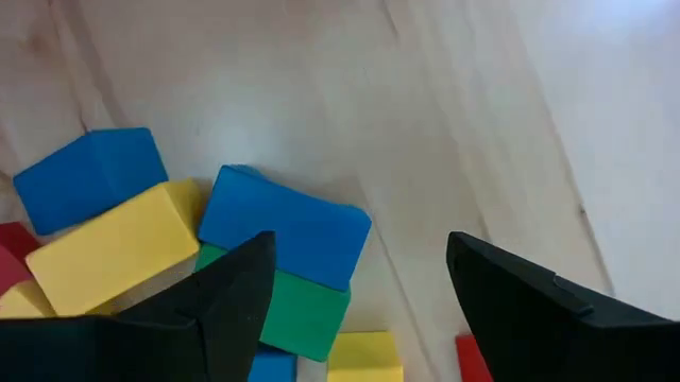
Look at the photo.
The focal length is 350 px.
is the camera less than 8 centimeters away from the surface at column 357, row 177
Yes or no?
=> No.
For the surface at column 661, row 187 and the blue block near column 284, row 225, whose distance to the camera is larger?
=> The surface at column 661, row 187.
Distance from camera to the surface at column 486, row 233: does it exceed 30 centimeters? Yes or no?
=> No.
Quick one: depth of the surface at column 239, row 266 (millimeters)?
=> 78 millimeters.
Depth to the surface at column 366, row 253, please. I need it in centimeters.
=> 15.9 centimeters.
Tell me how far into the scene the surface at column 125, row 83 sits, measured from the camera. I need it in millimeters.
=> 152 millimeters.
